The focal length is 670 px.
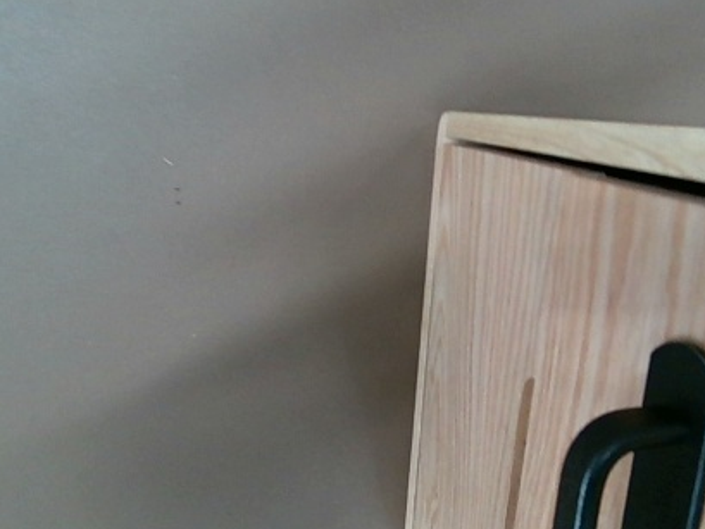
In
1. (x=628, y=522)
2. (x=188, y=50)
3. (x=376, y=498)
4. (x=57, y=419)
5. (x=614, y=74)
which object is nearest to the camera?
(x=628, y=522)

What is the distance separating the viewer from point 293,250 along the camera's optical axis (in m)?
0.403

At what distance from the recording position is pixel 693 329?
18.0 centimetres

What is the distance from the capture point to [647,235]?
201mm

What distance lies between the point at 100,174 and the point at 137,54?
6.7 centimetres

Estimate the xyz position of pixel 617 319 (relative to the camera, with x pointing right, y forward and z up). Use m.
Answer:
(0.087, 0.216, -0.018)

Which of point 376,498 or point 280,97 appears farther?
point 376,498

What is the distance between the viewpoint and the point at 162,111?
368mm

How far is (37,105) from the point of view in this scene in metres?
0.354

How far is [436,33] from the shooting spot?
393mm

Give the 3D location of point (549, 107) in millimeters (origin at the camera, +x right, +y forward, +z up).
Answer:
(123, 420, 97)

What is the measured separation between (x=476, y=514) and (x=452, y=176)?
0.602ft

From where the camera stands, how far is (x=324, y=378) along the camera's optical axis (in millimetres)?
426

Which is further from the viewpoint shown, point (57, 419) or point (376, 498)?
point (376, 498)

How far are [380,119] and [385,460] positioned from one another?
226 millimetres

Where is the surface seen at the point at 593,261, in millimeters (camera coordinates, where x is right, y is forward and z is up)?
(84, 230, 1)

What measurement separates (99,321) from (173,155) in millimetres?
104

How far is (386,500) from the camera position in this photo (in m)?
0.459

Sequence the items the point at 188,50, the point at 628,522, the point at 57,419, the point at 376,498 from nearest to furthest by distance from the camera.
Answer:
1. the point at 628,522
2. the point at 188,50
3. the point at 57,419
4. the point at 376,498

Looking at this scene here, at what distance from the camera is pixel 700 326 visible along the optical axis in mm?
178

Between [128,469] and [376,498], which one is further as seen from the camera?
[376,498]

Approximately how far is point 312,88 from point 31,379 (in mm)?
232

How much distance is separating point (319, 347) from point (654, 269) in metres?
0.254
